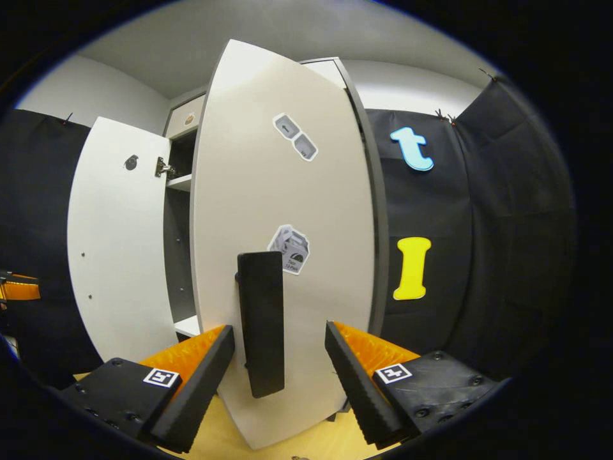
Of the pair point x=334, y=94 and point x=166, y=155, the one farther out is point x=166, y=155.
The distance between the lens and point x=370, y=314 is 0.291 metres.
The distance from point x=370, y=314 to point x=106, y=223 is 0.547 metres.
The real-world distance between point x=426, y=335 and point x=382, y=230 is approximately 0.811 metres.
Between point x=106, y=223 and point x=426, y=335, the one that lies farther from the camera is point x=426, y=335.
